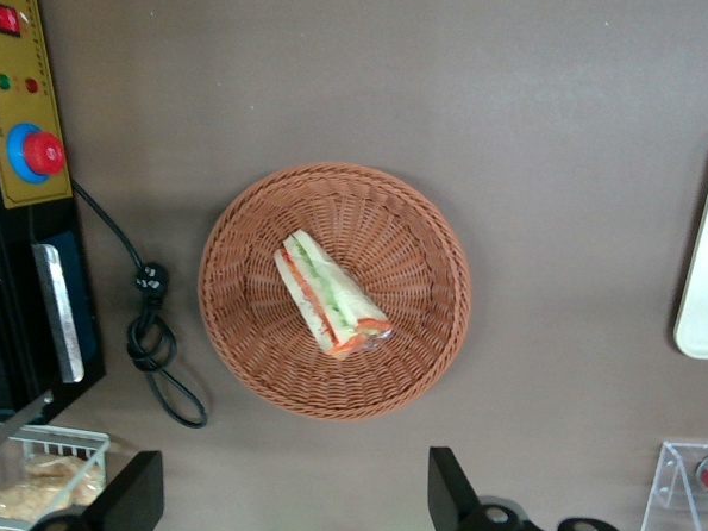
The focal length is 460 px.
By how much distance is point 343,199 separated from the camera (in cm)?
51.6

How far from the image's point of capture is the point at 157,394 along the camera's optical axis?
22.91 inches

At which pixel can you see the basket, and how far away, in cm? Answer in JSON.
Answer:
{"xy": [245, 337], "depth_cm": 53.8}

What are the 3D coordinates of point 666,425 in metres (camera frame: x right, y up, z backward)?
(0.386, -0.198, -0.556)

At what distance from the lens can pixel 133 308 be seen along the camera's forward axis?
1.890ft

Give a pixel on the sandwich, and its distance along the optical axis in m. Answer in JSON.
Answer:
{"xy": [329, 294], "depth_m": 0.460}

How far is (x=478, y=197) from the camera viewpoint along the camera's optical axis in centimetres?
51.0

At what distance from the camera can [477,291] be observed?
536mm

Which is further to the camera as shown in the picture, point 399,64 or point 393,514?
point 393,514

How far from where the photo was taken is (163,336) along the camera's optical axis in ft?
1.851

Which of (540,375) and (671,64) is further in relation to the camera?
(540,375)

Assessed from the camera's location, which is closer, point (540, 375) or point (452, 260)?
point (452, 260)

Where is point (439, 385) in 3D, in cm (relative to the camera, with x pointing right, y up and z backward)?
(10.6, -14.9, -56.8)

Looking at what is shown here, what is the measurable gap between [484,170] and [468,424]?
31.4 centimetres

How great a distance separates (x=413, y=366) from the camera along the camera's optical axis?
53.1cm

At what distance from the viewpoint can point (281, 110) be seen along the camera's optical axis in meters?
0.505

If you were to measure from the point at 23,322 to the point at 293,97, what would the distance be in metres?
0.354

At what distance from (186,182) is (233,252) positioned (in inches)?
3.97

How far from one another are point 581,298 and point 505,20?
312 mm
